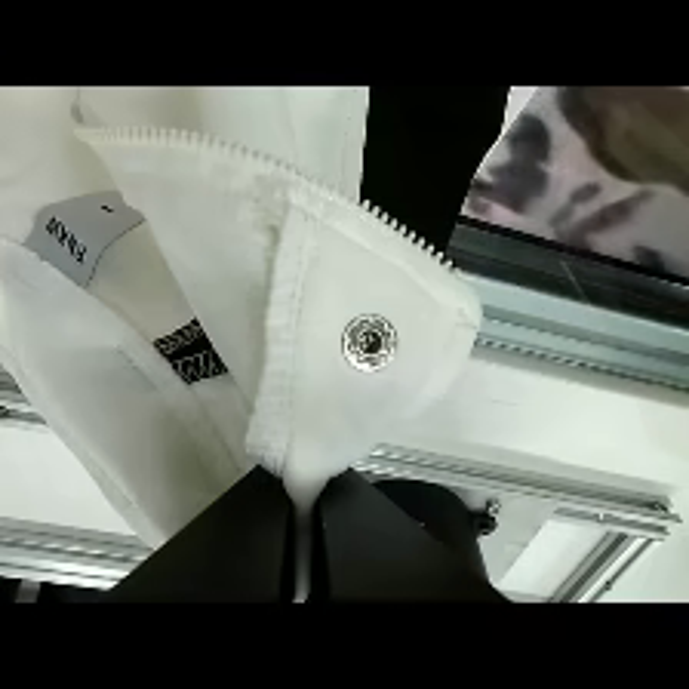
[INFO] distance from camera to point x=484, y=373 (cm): 43.3
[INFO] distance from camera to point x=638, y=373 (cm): 45.9
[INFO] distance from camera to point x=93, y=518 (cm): 50.5
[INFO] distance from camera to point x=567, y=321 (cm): 43.3
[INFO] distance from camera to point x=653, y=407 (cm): 45.6
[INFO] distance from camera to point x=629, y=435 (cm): 47.1
